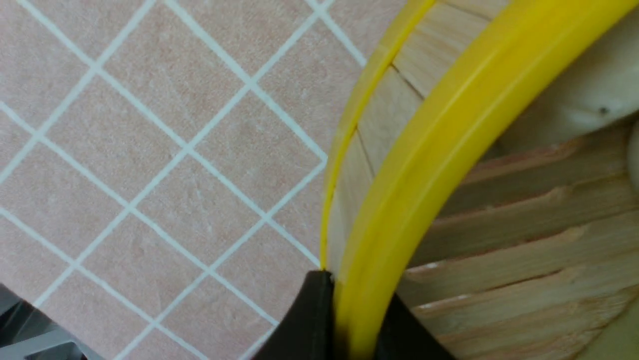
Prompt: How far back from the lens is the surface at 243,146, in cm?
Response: That's 20.7 cm.

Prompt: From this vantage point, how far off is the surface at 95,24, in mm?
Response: It's roughly 181 mm from the lens.

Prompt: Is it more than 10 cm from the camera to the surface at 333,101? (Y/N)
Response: Y

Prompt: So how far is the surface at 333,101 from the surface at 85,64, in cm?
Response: ~10.5 cm

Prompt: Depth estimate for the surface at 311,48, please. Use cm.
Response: The surface at 311,48 sits about 19.3 cm away.

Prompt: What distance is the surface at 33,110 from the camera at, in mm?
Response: 193 mm.

